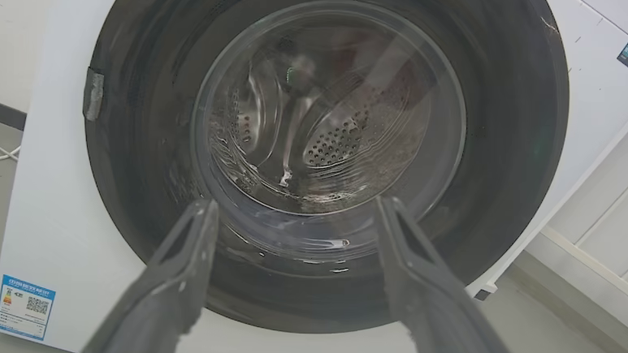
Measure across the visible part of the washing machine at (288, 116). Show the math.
Actual span: about 62.7 cm
Endpoints: (40, 66), (583, 177)
Span in the image = sqrt((583 - 40)^2 + (177 - 66)^2) = 554 px
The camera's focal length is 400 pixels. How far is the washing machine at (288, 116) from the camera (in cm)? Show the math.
Distance from the camera = focal length * actual span / span in the image = 400 * 62.7 / 554 = 45.3 cm
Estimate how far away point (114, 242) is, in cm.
50.1
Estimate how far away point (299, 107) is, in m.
0.481
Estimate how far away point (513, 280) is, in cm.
174.6
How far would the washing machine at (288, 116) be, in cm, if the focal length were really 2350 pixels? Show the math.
Distance from the camera = focal length * actual span / span in the image = 2350 * 62.7 / 554 = 266.0 cm
